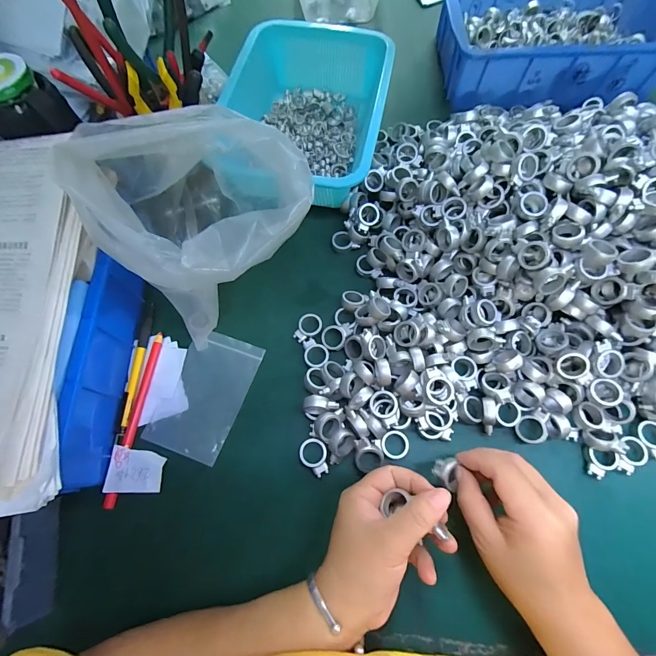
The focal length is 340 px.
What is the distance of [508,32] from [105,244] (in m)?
0.608

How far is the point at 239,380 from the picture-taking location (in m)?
0.358

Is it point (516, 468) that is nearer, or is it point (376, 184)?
point (516, 468)

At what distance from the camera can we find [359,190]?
41.7cm

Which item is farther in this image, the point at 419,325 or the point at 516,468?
the point at 419,325

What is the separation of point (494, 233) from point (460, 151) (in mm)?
126

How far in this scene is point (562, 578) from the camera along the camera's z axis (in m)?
0.220

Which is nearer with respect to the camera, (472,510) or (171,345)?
(472,510)

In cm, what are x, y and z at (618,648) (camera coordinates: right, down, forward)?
(18.6, 20.5, 21.9)

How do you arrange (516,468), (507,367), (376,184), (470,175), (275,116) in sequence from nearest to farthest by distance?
(516,468), (507,367), (470,175), (376,184), (275,116)

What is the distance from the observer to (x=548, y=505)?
0.234 meters

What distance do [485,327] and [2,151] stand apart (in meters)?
0.453

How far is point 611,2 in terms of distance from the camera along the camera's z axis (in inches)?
20.45

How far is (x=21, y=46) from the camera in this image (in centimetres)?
35.2

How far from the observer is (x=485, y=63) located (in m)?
0.433

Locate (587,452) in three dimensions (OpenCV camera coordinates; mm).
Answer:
(243, 117, 321)

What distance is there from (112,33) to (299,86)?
0.292 m

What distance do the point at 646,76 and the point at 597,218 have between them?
1.039 feet

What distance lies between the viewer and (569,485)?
1.059ft

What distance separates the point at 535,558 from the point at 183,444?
300mm

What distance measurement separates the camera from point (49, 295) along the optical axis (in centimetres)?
26.4

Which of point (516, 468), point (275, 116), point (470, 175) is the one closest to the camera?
point (516, 468)

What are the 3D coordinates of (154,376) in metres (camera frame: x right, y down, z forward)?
(-0.184, 0.051, 0.362)
